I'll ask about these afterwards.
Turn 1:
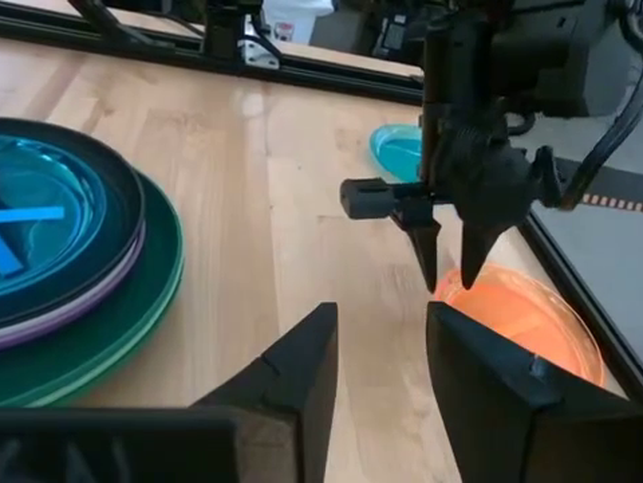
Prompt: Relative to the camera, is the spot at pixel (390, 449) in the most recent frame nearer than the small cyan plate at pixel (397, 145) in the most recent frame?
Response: Yes.

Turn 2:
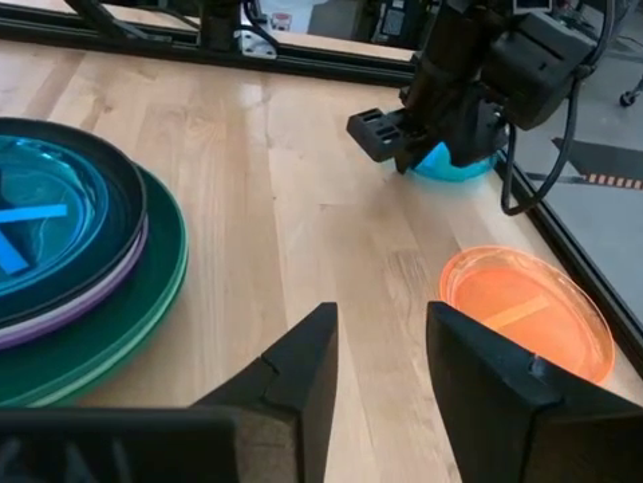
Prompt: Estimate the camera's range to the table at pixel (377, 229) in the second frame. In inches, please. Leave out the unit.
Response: 17.2

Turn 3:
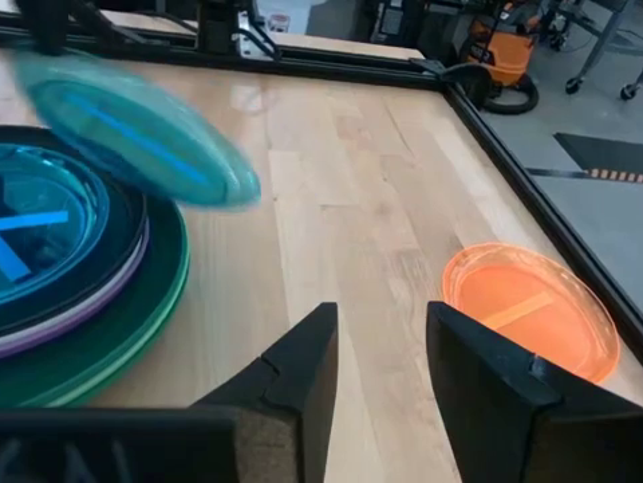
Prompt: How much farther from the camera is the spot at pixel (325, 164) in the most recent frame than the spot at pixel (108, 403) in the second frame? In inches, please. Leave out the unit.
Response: 9.1

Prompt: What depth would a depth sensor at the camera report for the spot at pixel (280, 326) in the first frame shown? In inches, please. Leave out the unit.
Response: 13.4

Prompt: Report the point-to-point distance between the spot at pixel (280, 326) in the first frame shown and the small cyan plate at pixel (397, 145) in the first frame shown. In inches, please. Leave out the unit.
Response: 13.3

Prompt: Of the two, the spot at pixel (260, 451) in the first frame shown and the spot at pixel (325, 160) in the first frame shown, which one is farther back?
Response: spot at pixel (325, 160) in the first frame shown

